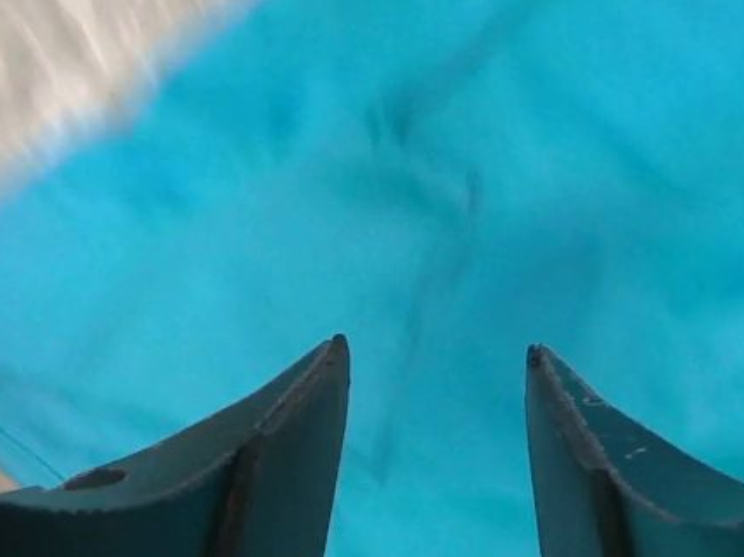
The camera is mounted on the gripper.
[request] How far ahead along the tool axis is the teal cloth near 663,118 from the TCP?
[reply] 7.1 inches.
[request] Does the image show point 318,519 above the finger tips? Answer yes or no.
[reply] No.
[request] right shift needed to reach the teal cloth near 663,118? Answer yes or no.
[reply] Yes.
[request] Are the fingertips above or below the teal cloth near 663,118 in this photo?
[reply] Below.
